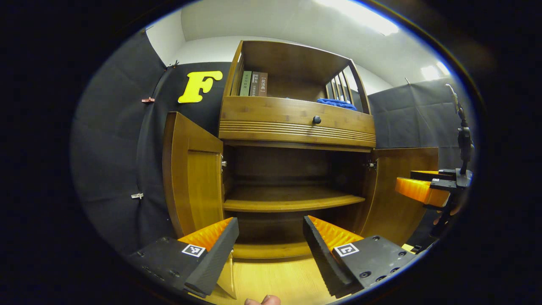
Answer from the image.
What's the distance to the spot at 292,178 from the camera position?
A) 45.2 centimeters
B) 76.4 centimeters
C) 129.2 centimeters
B)
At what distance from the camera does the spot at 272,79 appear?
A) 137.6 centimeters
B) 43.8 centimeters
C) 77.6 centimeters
C)
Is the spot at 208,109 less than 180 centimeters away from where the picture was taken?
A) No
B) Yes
B)
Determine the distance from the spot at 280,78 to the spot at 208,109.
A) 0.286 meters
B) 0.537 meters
B)
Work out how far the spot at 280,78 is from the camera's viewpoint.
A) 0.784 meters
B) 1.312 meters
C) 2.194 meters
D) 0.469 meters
A)
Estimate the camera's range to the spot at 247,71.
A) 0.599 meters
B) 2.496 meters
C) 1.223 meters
A)
